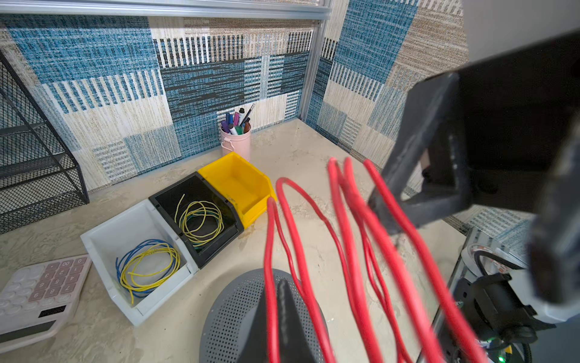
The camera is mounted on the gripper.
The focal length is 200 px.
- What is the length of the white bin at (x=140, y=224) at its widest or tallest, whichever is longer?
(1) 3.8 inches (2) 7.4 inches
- 2
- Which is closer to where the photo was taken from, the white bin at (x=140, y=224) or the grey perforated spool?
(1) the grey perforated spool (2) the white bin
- 1
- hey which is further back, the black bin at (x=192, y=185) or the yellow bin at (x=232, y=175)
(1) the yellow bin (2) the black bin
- 1
